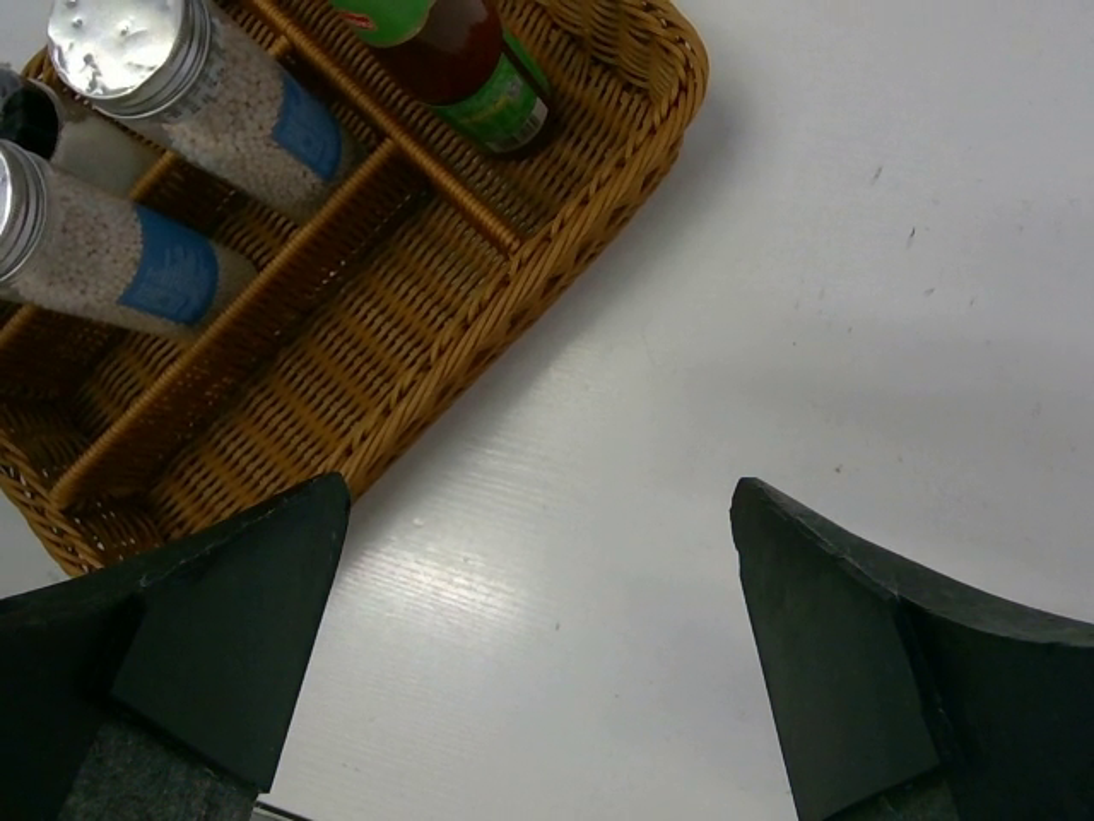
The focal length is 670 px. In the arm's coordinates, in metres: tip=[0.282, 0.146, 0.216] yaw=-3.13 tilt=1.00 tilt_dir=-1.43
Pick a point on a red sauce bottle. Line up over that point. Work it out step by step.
Red sauce bottle: at (450, 50)
Where the gripper would land: (630, 487)
Gap right in the image ≈ -0.056 m
Gap up in the image ≈ 0.169 m
Image right, in the arm's axes = (cos(yaw), sin(yaw)) = (cos(-3.13), sin(-3.13)) = (-1.000, -0.012)
Image up, in the arm's axes = (-sin(yaw), cos(yaw)) = (0.012, -1.000)
Move = gap right × image right + gap up × image up = -0.056 × (-1.000, -0.012) + 0.169 × (0.012, -1.000) = (0.058, -0.168) m
New position = tip + move = (0.282, 0.146) + (0.058, -0.168) = (0.340, -0.022) m
Length of the move = √(0.058² + (-0.168)²) = 0.178 m
Lined up before the move (within 0.02 m)? 0.178 ≥ 0.02, so no
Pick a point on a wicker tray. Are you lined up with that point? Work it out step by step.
Wicker tray: at (139, 440)
Where the gripper would land: (630, 487)
Gap right in the image ≈ -0.250 m
Gap up in the image ≈ 0.023 m
Image right, in the arm's axes = (cos(yaw), sin(yaw)) = (cos(-3.13), sin(-3.13)) = (-1.000, -0.012)
Image up, in the arm's axes = (-sin(yaw), cos(yaw)) = (0.012, -1.000)
Move = gap right × image right + gap up × image up = -0.250 × (-1.000, -0.012) + 0.023 × (0.012, -1.000) = (0.250, -0.020) m
New position = tip + move = (0.282, 0.146) + (0.250, -0.020) = (0.532, 0.126) m
Length of the move = √(0.250² + (-0.020)²) = 0.251 m
Lined up (within 0.02 m)? 0.251 ≥ 0.02, so no
